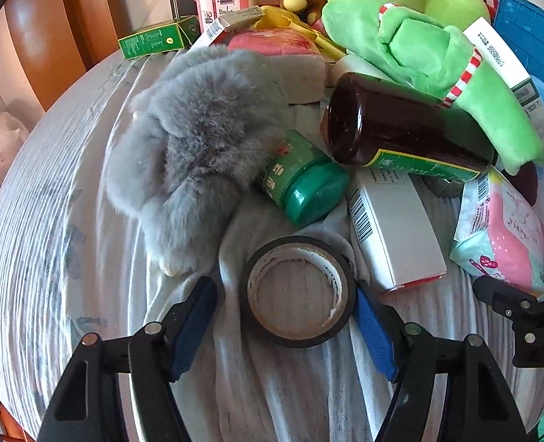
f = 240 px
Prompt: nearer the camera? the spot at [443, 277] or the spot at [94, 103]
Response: That's the spot at [443, 277].

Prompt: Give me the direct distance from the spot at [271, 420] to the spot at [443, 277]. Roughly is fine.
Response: It comes to 126 millimetres.

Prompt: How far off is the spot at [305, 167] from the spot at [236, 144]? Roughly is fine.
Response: Estimated: 36 millimetres.

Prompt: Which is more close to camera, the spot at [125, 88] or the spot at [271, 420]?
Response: The nearer one is the spot at [271, 420].

